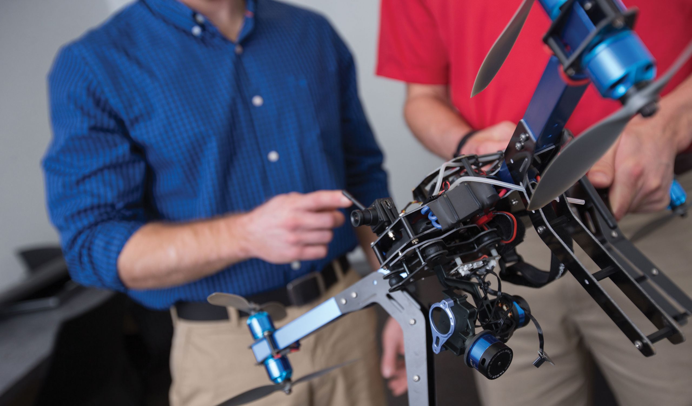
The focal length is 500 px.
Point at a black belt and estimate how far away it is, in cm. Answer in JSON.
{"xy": [280, 295], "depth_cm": 111.8}
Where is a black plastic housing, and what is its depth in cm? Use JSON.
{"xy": [463, 203], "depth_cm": 53.3}
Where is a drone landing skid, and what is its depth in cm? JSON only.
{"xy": [612, 270], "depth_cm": 52.5}
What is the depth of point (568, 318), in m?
0.871
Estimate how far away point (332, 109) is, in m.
1.242
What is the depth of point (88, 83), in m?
0.992
